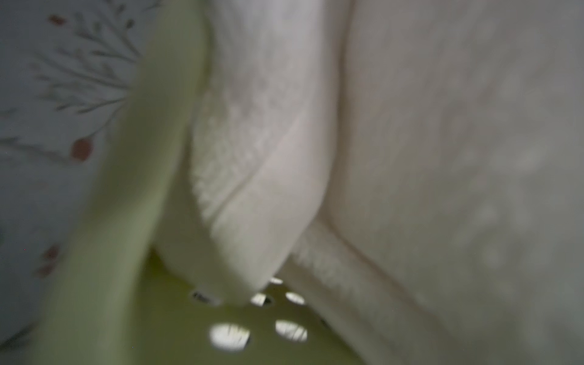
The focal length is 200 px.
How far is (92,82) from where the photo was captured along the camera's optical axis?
8.1 centimetres

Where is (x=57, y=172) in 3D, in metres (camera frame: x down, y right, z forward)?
(-0.003, -0.085, 0.074)

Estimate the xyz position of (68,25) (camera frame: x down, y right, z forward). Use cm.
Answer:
(-5.6, -8.5, 7.8)

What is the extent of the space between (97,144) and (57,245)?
3.7 cm

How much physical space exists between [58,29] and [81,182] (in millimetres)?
54

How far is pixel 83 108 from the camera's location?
0.08m

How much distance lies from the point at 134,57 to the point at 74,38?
1.8 cm

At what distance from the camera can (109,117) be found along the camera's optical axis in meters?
0.08

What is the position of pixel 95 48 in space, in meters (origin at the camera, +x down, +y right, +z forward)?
(-0.050, -0.079, 0.082)

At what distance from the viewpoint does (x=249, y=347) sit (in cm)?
6.9

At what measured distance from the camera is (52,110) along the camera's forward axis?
74 mm

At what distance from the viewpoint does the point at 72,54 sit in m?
0.08

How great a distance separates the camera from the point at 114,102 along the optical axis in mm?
85

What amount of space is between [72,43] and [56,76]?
14 millimetres

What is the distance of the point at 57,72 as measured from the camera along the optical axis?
0.07m

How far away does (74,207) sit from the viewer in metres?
0.08

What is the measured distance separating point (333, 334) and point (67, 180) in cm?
11.1
